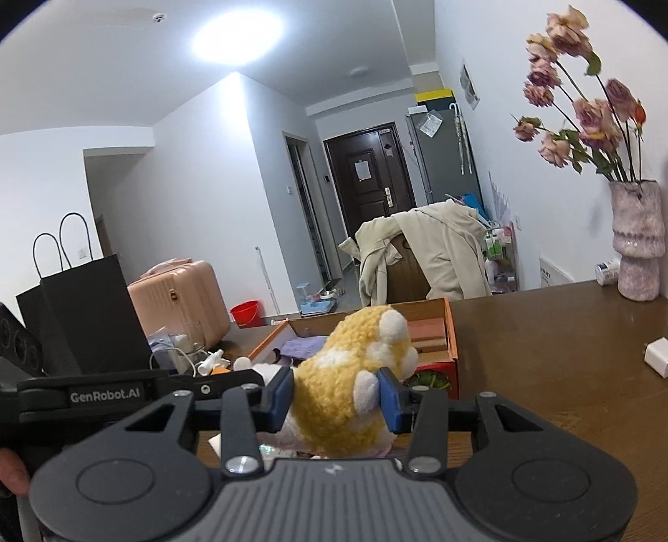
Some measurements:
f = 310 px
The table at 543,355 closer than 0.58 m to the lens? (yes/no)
yes
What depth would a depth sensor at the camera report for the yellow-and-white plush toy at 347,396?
0.12 m
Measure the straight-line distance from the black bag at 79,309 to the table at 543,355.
0.80 m
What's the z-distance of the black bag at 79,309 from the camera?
0.43 m
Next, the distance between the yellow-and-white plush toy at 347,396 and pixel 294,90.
4.30 m
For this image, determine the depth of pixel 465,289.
1.09 m
